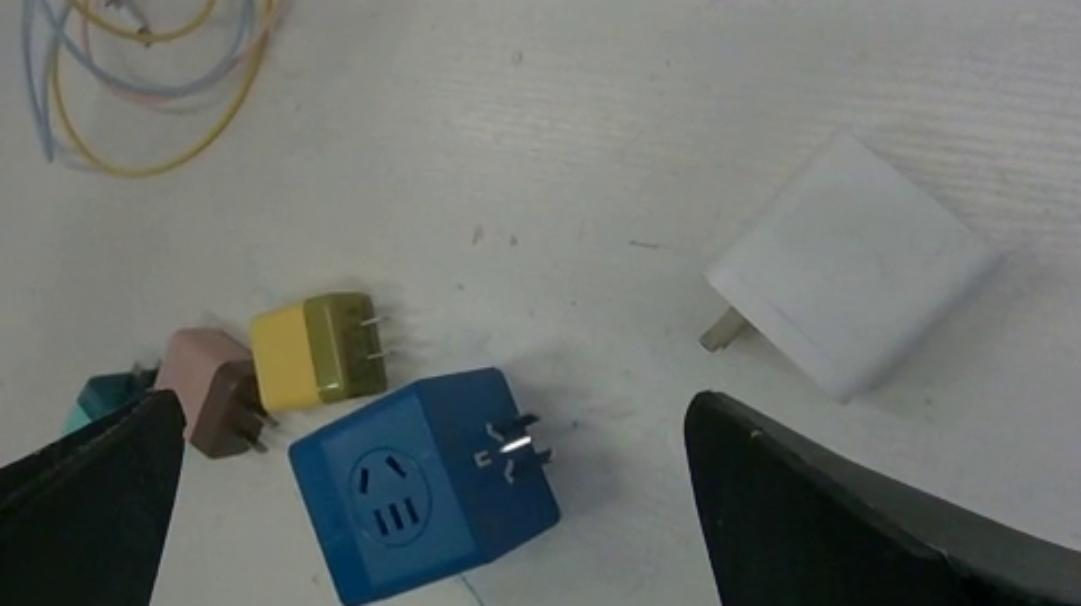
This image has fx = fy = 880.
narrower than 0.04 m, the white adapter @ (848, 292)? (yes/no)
No.
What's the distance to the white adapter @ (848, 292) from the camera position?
23.2 cm.
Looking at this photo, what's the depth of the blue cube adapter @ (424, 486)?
26.9 cm.
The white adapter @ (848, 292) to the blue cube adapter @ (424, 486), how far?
13.3 cm.
